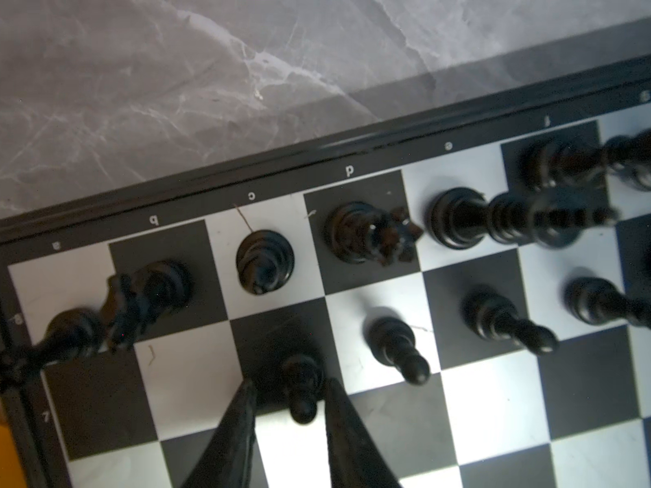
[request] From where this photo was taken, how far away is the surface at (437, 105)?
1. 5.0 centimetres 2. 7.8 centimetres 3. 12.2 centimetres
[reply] 3
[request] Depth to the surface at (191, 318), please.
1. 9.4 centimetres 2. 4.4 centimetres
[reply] 1
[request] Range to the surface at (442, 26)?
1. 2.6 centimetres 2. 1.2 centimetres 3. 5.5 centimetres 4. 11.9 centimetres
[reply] 4
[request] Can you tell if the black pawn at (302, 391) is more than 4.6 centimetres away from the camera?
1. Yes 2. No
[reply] 1
